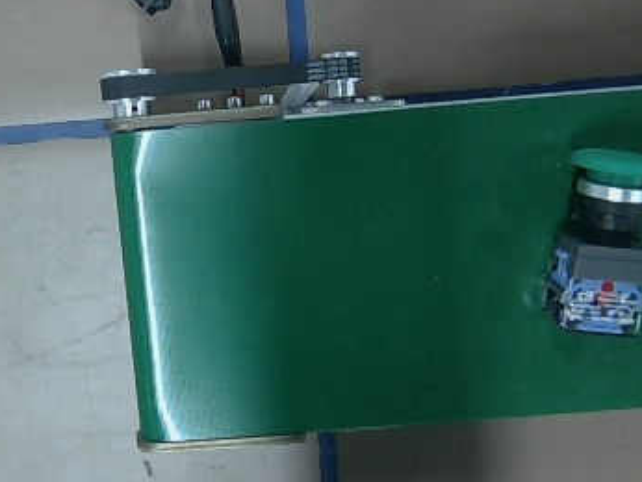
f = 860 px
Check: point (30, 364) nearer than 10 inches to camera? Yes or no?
no
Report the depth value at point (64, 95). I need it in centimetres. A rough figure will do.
44
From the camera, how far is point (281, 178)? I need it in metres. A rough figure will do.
0.39
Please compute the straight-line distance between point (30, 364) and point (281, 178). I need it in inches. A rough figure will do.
7
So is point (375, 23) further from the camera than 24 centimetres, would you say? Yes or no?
yes
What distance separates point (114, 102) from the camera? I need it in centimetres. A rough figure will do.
38
